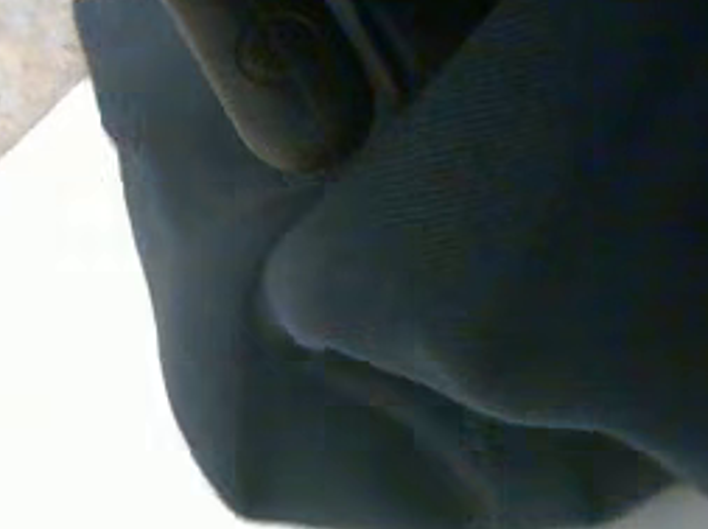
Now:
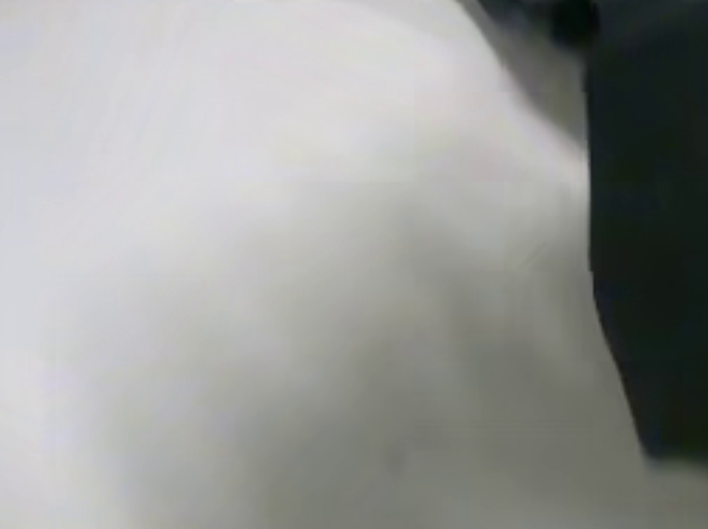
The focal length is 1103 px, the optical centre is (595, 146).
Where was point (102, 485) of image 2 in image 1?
out of view
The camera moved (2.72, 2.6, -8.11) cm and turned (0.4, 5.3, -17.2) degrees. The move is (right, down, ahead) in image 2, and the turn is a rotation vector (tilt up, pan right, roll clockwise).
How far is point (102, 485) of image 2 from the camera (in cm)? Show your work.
Match in image 1: out of view, so can't triangulate
Depth ≈ 29.1 cm
